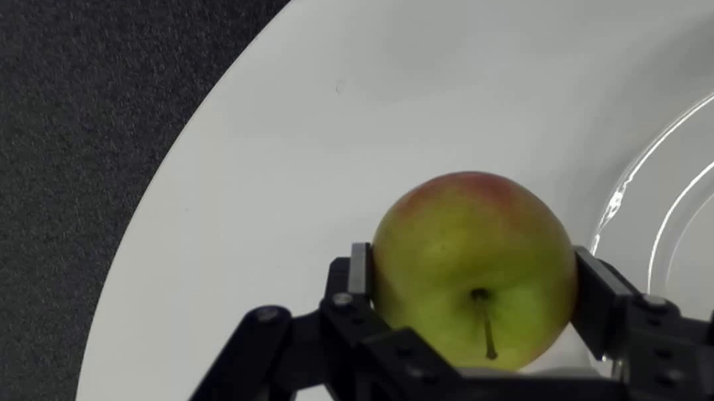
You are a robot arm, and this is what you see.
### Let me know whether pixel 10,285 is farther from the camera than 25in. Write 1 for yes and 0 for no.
1

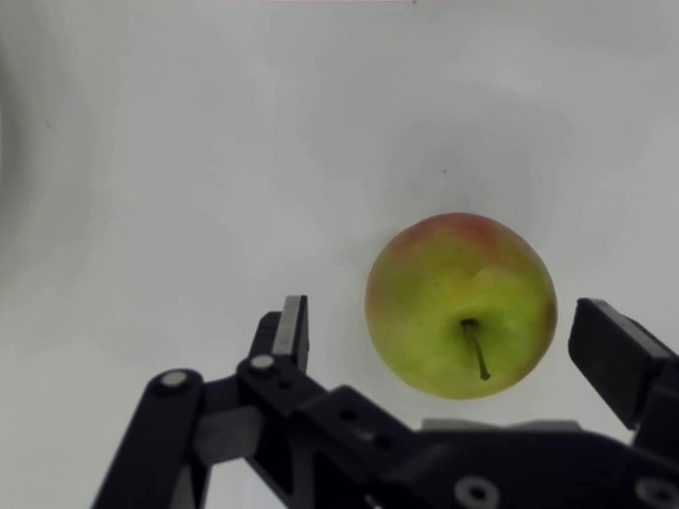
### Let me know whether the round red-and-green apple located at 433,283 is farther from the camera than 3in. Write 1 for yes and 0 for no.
1

